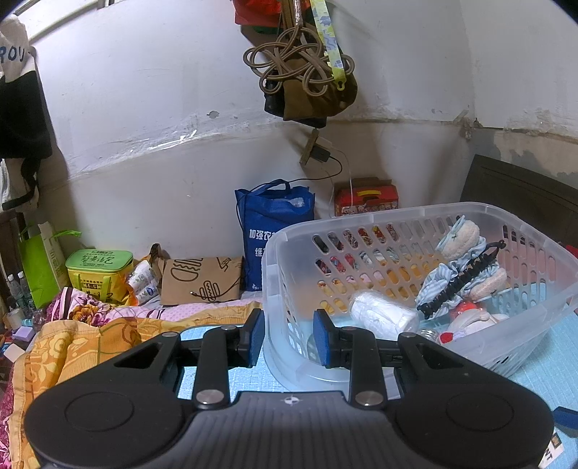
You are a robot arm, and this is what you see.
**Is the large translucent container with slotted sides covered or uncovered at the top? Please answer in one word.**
Uncovered

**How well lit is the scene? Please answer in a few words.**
Brightly and clearly lit

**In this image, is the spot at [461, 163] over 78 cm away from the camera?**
yes

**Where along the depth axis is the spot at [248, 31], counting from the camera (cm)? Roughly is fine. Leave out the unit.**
67

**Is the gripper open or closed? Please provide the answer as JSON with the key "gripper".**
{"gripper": "open"}

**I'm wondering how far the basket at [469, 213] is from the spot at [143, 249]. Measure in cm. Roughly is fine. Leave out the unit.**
104

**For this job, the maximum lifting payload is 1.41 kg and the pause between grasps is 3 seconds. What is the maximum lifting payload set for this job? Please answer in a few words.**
1.41 kg

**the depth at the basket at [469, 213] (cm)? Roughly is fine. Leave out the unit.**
27

